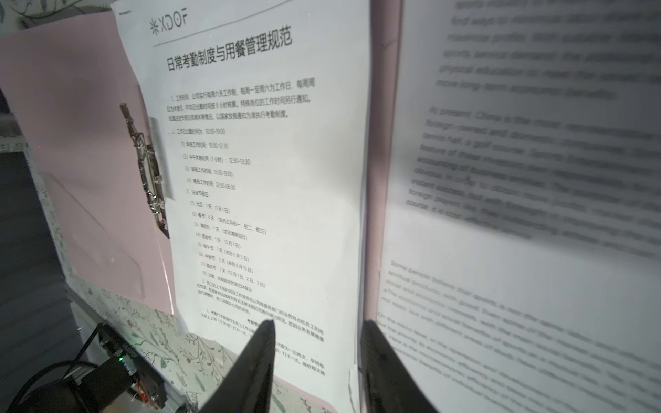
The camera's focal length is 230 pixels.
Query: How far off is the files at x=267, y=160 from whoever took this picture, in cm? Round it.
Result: 15 centimetres from the camera.
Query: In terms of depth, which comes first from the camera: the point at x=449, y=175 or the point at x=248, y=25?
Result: Should be the point at x=449, y=175.
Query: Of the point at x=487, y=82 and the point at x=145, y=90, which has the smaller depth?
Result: The point at x=487, y=82, it seems.
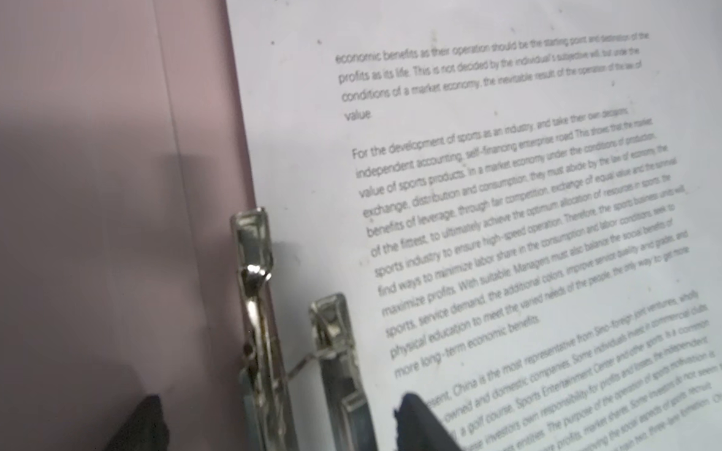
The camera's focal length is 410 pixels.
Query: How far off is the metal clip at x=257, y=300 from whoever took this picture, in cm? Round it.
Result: 10 centimetres from the camera.
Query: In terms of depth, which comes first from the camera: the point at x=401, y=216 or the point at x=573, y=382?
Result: Should be the point at x=401, y=216.
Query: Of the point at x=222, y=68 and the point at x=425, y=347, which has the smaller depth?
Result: The point at x=222, y=68, it seems.
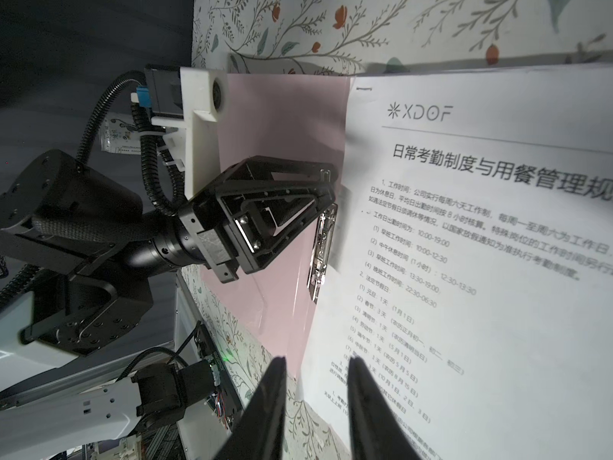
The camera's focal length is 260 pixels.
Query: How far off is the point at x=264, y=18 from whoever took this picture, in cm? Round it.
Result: 29 centimetres from the camera.
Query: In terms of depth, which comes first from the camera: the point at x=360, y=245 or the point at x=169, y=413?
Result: Should be the point at x=360, y=245.
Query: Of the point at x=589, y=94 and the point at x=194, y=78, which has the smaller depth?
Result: The point at x=589, y=94, it seems.
